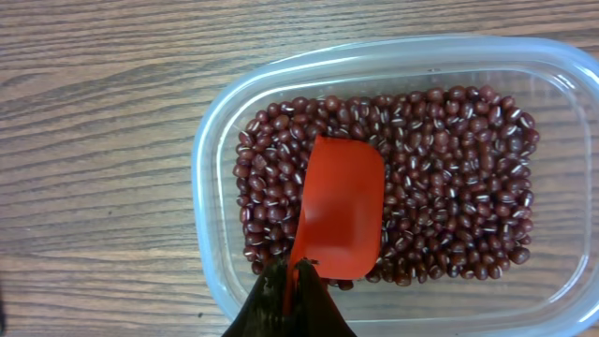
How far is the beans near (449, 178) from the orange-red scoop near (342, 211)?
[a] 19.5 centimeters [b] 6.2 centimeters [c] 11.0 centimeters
[b] 6.2 centimeters
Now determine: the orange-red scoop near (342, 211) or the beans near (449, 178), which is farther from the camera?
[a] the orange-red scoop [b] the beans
[b] the beans
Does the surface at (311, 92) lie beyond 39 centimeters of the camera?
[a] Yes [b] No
[b] No
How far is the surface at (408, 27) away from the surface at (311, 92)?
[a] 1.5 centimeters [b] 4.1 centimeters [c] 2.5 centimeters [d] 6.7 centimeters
[d] 6.7 centimeters
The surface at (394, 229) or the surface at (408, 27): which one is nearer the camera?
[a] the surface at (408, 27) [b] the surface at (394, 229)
[b] the surface at (394, 229)
